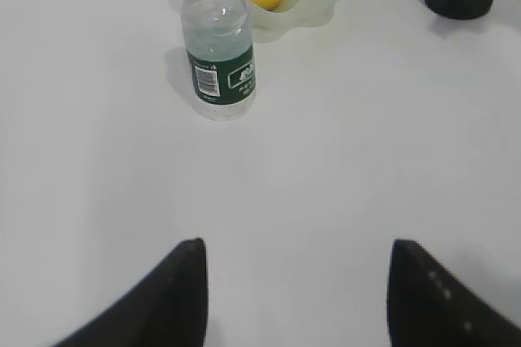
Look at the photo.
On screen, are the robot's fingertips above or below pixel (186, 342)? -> Above
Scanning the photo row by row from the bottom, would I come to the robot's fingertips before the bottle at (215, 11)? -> Yes
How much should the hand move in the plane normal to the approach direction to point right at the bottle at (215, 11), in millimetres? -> Left: 61 millimetres and up: 31 millimetres
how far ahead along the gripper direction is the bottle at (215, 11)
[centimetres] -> About 30.6 centimetres
